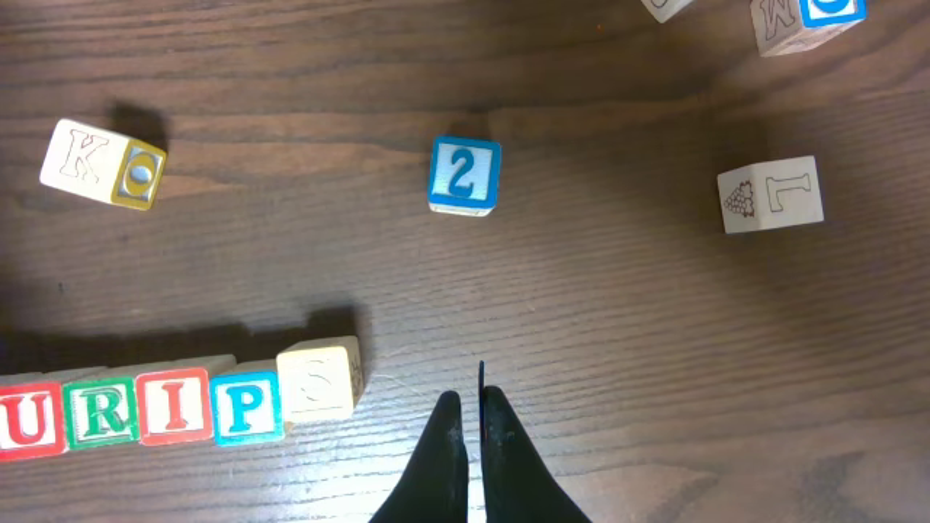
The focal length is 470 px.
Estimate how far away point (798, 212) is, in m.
0.210
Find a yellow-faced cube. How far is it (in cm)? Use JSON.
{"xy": [321, 378], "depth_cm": 20.0}
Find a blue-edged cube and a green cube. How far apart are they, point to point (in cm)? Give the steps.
Blue-edged cube: pixel (795, 23), depth ≈ 21.7 cm
Green cube: pixel (102, 413), depth ≈ 19.6 cm
Difference in the image plane ≈ 35.2 cm
Depth difference = 21.7 − 19.6 = 2.1 cm
Straight-line distance = √(difference in the image plane² + depth difference²) = √(35.2² + 2.1²) = 35.3 cm
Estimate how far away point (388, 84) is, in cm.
23.4
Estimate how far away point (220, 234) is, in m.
0.229
